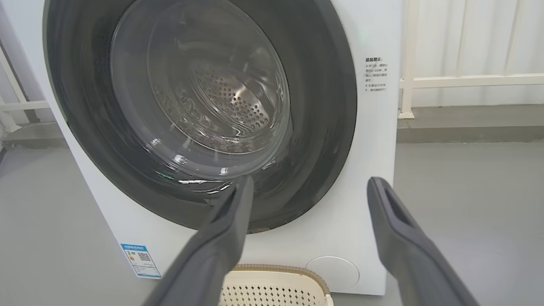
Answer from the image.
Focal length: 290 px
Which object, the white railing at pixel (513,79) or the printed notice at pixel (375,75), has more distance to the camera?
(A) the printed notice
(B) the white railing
(B) the white railing

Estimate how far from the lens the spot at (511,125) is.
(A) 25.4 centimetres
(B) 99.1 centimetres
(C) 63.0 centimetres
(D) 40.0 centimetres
(B) 99.1 centimetres

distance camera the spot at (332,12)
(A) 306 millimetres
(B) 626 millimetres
(A) 306 millimetres

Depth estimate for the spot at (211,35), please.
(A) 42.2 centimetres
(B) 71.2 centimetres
(A) 42.2 centimetres

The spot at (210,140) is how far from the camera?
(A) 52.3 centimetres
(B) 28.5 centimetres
(A) 52.3 centimetres

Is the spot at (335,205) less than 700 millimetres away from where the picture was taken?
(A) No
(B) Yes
(B) Yes

